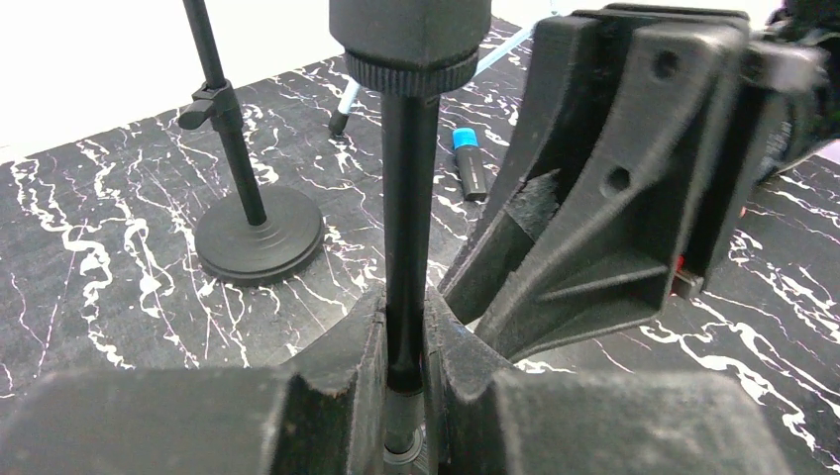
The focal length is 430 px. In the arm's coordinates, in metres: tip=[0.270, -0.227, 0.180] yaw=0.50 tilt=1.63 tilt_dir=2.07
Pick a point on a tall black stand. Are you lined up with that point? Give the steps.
Tall black stand: pixel (255, 246)
Going straight down, the gripper lands at: (393, 449)
Error right in the picture ≈ -0.121 m
Error up in the picture ≈ 0.153 m
Picture right, in the arm's axes = (cos(yaw), sin(yaw)) = (cos(0.50), sin(0.50)) = (0.878, 0.479)
Picture up, in the arm's axes = (-sin(yaw), cos(yaw)) = (-0.479, 0.878)
Move = error right × picture right + error up × picture up = -0.121 × (0.878, 0.479) + 0.153 × (-0.479, 0.878) = (-0.180, 0.076) m
Target = tip + move = (0.270, -0.227) + (-0.180, 0.076) = (0.090, -0.151) m
Distance to move = √((-0.180)² + 0.076²) = 0.195 m
Lined up (within 0.02 m)? 0.195 ≥ 0.02, so no
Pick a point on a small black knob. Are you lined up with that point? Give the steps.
Small black knob: pixel (199, 111)
Going straight down, the gripper lands at: (393, 449)
Error right in the picture ≈ -0.128 m
Error up in the picture ≈ 0.151 m
Picture right, in the arm's axes = (cos(yaw), sin(yaw)) = (cos(0.50), sin(0.50)) = (0.878, 0.479)
Picture up, in the arm's axes = (-sin(yaw), cos(yaw)) = (-0.479, 0.878)
Move = error right × picture right + error up × picture up = -0.128 × (0.878, 0.479) + 0.151 × (-0.479, 0.878) = (-0.185, 0.071) m
Target = tip + move = (0.270, -0.227) + (-0.185, 0.071) = (0.085, -0.156) m
Distance to move = √((-0.185)² + 0.071²) = 0.198 m
Lined up (within 0.02 m)? 0.198 ≥ 0.02, so no
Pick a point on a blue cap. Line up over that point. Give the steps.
Blue cap: pixel (465, 138)
Going straight down, the gripper lands at: (393, 449)
Error right in the picture ≈ 0.070 m
Error up in the picture ≈ 0.323 m
Picture right, in the arm's axes = (cos(yaw), sin(yaw)) = (cos(0.50), sin(0.50)) = (0.878, 0.479)
Picture up, in the arm's axes = (-sin(yaw), cos(yaw)) = (-0.479, 0.878)
Move = error right × picture right + error up × picture up = 0.070 × (0.878, 0.479) + 0.323 × (-0.479, 0.878) = (-0.093, 0.317) m
Target = tip + move = (0.270, -0.227) + (-0.093, 0.317) = (0.177, 0.090) m
Distance to move = √((-0.093)² + 0.317²) = 0.330 m
Lined up before the move (within 0.02 m)? 0.330 ≥ 0.02, so no
